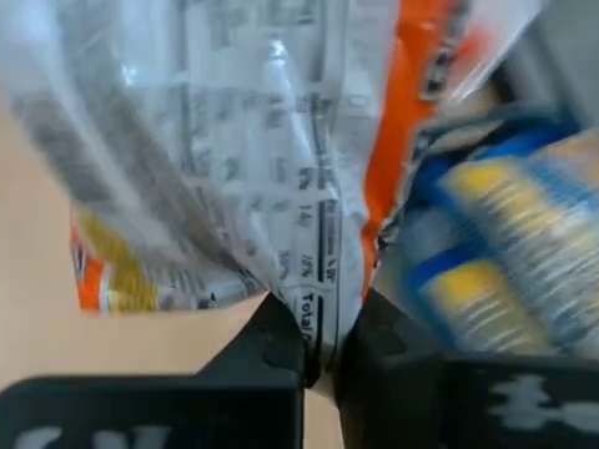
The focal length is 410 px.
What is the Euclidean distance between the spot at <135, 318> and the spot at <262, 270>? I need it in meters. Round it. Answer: 0.18 metres
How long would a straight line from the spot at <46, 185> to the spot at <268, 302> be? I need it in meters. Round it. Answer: 0.23 metres
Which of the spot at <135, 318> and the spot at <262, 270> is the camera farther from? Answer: the spot at <135, 318>
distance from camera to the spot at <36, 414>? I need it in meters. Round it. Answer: 0.04 metres
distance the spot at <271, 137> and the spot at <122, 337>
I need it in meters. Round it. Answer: 0.20 metres
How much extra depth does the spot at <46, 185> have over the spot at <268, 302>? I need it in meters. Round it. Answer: 0.16 metres
